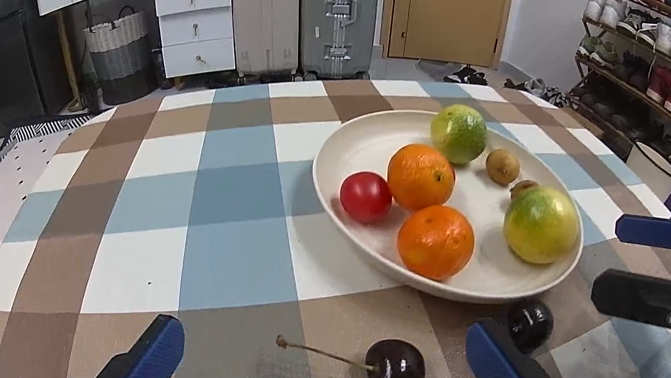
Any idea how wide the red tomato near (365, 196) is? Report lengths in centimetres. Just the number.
4.0

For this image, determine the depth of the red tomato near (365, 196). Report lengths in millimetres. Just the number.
272

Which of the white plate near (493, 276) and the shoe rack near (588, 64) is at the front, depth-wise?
white plate

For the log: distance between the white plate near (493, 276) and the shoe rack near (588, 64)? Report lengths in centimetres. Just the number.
220.2

